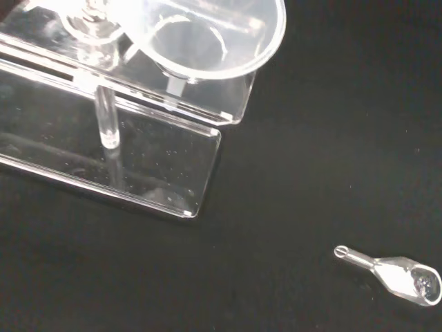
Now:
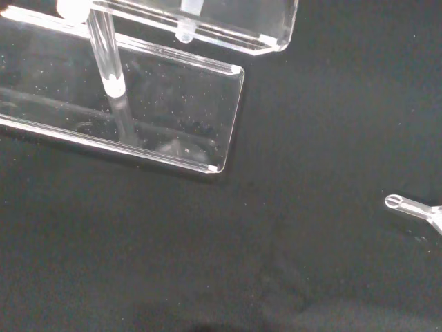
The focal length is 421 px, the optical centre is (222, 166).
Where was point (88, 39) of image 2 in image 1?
[92, 100]
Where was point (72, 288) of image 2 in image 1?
[55, 312]
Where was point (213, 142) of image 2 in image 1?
[189, 191]
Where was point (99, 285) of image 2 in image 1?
[79, 310]
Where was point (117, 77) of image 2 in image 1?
[113, 133]
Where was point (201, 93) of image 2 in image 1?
[183, 150]
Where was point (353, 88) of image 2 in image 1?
[313, 154]
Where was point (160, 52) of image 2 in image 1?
[152, 114]
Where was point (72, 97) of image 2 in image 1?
[72, 146]
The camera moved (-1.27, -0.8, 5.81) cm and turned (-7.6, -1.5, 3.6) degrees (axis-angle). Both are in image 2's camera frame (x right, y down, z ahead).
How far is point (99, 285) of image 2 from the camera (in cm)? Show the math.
Match in image 1: (79, 310)
Lens distortion: small
Without the rotation = (79, 310) rotated by (7.6, 1.5, -3.6) degrees = (103, 257)
Disparity in y = 257 − 285 = -28 px
Pixels from centre = 257 − 166 = 91 px
Depth = (focal length × move down − pixels from centre × move ahead) / disparity = (421 × (-0.8) − 91 × 5.81) / (-28) = (-336.8 − 528.71) / (-28) = -865.51 / (-28) = 30.9 cm
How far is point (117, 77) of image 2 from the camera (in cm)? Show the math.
Match in image 1: (113, 133)
Lens distortion: small
Without the rotation = (113, 133) rotated by (7.6, 1.5, -3.6) degrees = (119, 83)
Disparity in y = 83 − 77 = 6 px, too small to triangulate
Depth by eye ≈ 31.6 cm
